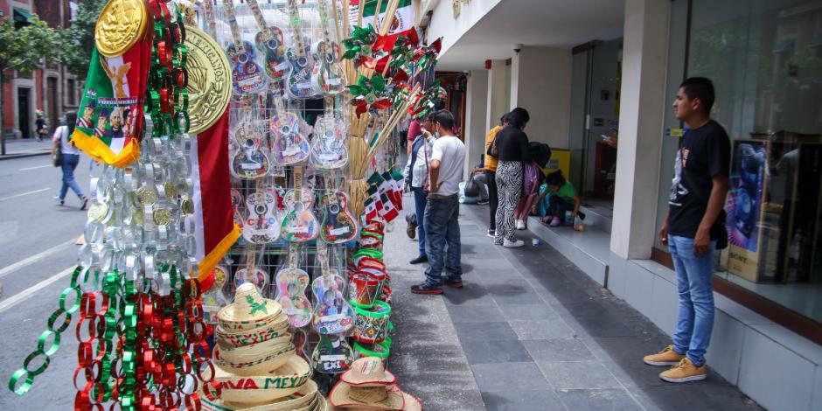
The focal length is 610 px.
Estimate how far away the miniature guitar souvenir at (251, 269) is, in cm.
395.5
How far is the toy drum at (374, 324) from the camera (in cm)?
409.4
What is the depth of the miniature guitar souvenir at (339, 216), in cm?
401.2
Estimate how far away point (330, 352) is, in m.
3.900
